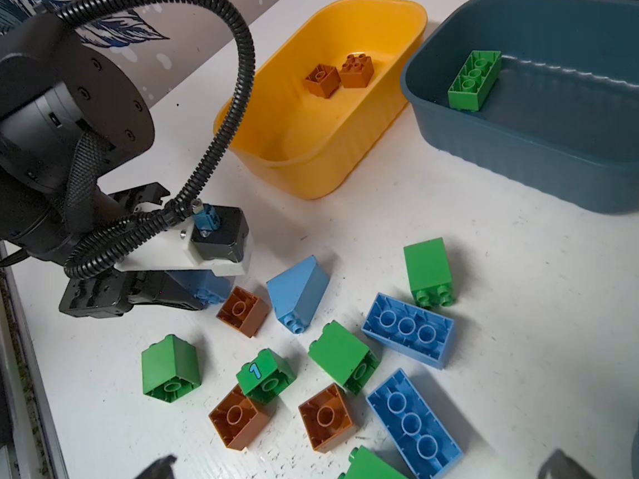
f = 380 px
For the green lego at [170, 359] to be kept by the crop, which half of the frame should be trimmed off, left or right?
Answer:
right
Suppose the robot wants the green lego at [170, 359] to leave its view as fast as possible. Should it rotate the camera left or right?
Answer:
right
